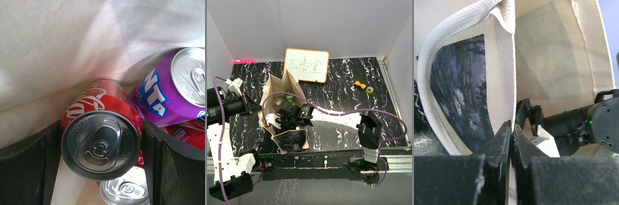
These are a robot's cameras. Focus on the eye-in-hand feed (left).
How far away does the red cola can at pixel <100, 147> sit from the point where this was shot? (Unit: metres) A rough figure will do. It's roughly 0.11 metres from the lens.
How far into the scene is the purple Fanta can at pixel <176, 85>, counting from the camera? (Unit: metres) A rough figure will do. Depth: 0.13 metres.
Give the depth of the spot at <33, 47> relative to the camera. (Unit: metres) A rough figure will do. It's about 0.11 metres away.
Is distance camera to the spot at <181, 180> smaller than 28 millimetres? no
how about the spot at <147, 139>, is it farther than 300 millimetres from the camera no
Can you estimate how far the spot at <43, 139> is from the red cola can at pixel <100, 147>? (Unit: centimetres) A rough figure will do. Approximately 4 centimetres.
